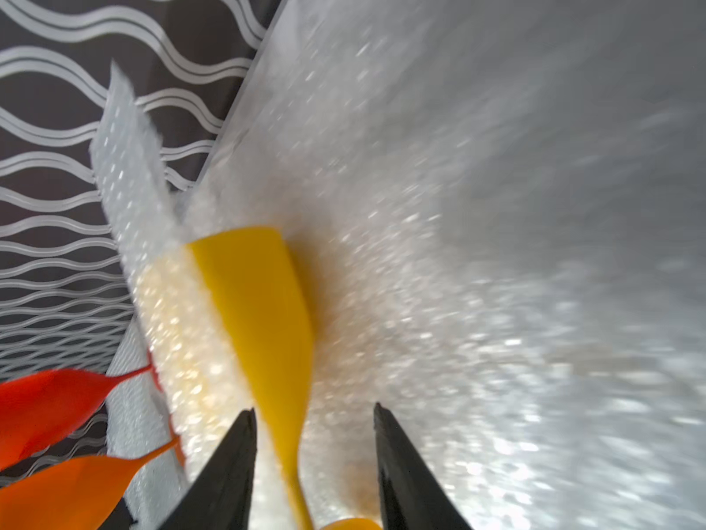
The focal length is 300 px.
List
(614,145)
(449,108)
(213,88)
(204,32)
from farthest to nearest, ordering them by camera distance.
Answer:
(213,88) → (204,32) → (449,108) → (614,145)

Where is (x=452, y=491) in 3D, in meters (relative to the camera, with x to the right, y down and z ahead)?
(0.045, 0.097, 0.144)

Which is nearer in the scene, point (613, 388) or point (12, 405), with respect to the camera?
point (613, 388)

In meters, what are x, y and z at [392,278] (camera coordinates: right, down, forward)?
(0.018, 0.006, 0.145)

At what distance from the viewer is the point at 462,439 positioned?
0.449 ft

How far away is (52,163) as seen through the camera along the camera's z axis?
8.13 inches

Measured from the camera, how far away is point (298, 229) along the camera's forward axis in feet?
0.590

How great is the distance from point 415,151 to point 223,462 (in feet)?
0.404

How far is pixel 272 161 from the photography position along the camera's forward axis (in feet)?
0.613

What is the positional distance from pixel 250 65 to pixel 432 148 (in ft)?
0.566

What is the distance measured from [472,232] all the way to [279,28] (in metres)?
0.155

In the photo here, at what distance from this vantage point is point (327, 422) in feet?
0.618

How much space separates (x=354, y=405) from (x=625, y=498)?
0.358 feet

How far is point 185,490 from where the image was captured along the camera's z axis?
1.244ft

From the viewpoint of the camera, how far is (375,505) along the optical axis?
0.566 feet

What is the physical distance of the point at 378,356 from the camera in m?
0.157

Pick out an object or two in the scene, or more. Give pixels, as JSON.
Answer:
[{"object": "yellow plastic goblet", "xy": [254, 312]}]

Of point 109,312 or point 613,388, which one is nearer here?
point 613,388
